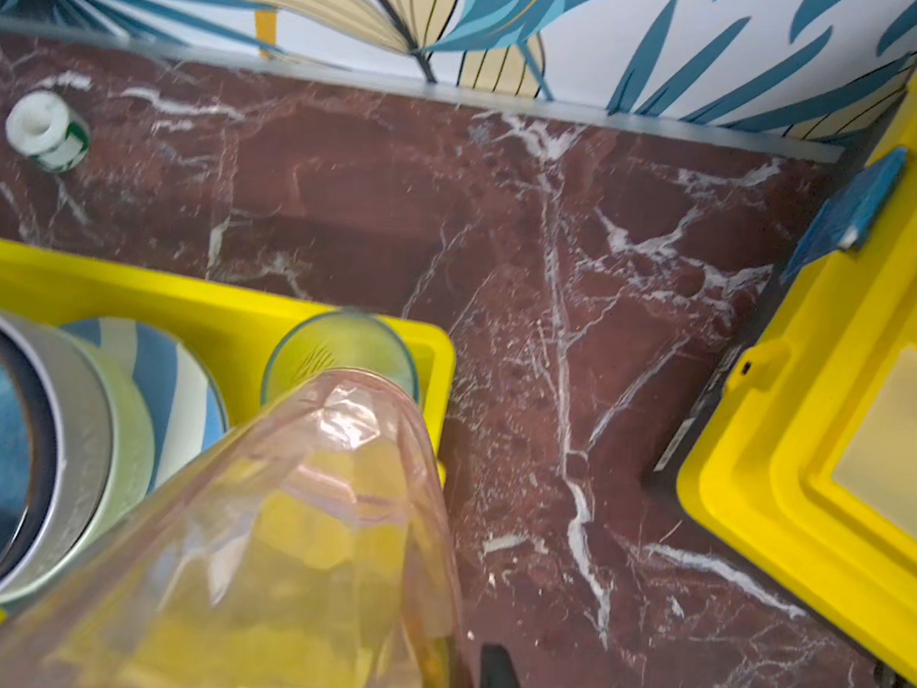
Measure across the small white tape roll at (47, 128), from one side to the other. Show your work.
Real size ≈ 5.4 cm
Opposite edges: (30, 158), (67, 104)
Apparent size = √((67 − 30)² + (158 − 104)²) = 65 px
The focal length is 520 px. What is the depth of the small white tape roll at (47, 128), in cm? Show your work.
Distance = focal length × real size ÷ apparent size = 520 × 5.4 ÷ 65 = 43.2 cm
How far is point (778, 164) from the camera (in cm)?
44.3
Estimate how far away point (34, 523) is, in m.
0.261
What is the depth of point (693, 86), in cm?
43.8
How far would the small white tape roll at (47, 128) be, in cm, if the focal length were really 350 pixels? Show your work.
Distance = focal length × real size ÷ apparent size = 350 × 5.4 ÷ 65 = 29.1 cm
